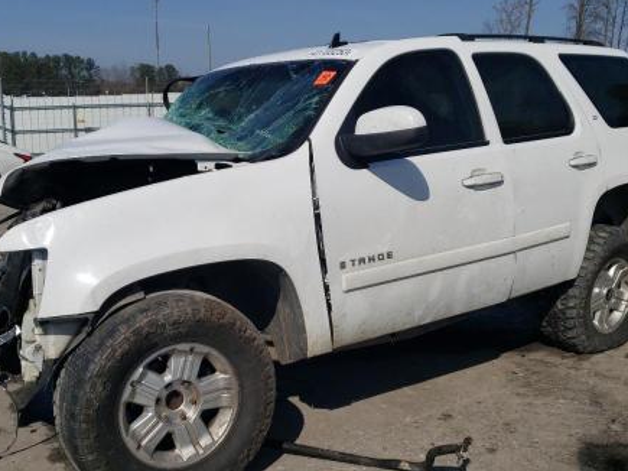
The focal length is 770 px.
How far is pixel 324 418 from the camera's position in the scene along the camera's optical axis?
4.07 meters

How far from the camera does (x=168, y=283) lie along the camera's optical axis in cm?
333

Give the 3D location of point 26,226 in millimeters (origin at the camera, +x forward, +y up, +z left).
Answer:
(2924, 37, 1109)

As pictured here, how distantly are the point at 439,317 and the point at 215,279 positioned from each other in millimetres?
1173

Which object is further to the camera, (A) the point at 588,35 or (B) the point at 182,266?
(A) the point at 588,35

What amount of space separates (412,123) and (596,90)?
207 cm

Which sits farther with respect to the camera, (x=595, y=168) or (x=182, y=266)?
(x=595, y=168)

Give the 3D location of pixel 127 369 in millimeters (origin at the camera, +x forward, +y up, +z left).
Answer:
(2924, -516, 720)

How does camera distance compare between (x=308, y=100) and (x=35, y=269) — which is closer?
(x=35, y=269)

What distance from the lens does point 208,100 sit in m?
4.50

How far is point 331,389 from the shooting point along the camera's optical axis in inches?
176

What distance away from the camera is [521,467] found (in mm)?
3510

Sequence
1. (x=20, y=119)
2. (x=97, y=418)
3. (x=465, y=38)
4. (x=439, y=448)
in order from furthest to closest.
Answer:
(x=20, y=119)
(x=465, y=38)
(x=439, y=448)
(x=97, y=418)

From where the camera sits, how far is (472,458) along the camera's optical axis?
359 centimetres

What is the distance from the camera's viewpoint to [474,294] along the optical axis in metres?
4.05

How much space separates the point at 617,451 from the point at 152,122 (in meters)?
2.96

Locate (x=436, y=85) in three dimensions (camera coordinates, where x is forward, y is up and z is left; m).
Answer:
(4.02, 0.77, -0.63)

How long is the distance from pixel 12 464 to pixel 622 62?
4.51 m

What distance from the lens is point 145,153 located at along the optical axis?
3.25 metres

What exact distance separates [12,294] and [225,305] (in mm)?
962

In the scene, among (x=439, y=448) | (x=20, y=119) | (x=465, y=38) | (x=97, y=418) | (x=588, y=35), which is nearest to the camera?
(x=97, y=418)

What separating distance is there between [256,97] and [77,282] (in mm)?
1629

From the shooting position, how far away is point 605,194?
5016mm
